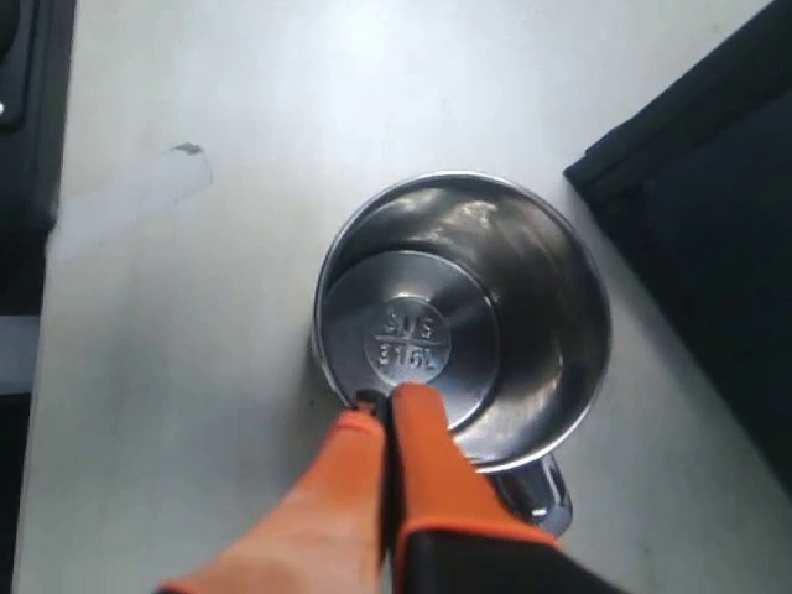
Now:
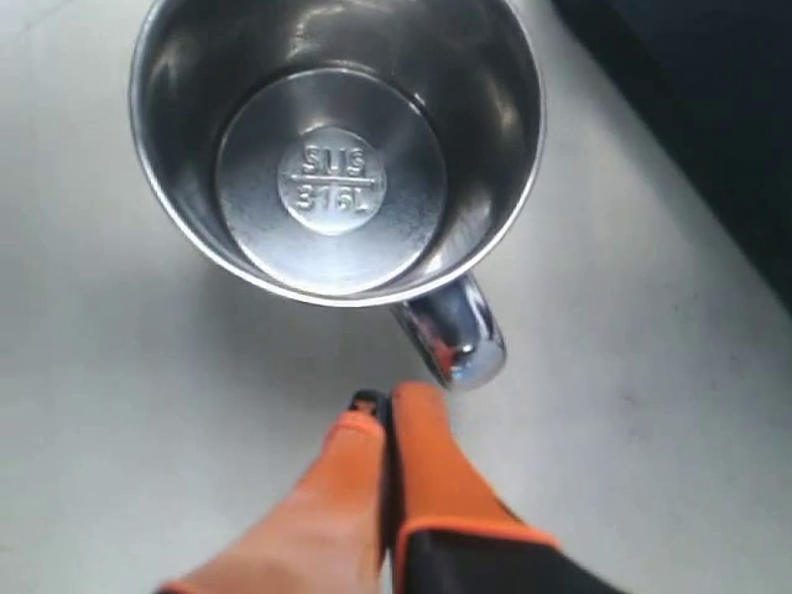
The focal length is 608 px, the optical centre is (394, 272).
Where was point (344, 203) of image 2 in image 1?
[416, 361]
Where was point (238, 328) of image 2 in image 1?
hidden
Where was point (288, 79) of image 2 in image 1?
[380, 256]
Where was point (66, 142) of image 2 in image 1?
[197, 294]
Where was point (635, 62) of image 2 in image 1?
[658, 269]
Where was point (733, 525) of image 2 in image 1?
out of view
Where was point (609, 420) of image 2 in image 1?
[632, 574]
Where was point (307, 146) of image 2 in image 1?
[390, 311]
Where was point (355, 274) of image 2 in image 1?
hidden
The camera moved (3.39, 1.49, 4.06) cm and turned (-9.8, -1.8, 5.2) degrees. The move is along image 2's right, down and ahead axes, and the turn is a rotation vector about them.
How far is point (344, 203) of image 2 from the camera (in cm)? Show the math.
Match in image 1: (416, 361)
Lens distortion: small
Without the rotation = (416, 361) rotated by (9.8, 1.8, -5.2) degrees = (438, 253)
Disparity in x = 438 − 344 = 94 px
Pixels from centre = 438 − 394 = 44 px
Depth = (focal length × move right − pixels from centre × move ahead) ÷ disparity = (608 × 3.39 − 44 × 4.06) ÷ 94 = (2061.12 − 178.64) ÷ 94 = 1882.48 ÷ 94 = 20.0 cm
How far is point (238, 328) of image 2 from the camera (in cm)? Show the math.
Match in image 1: hidden, so can't triangulate
Depth by eye ≈ 19.2 cm
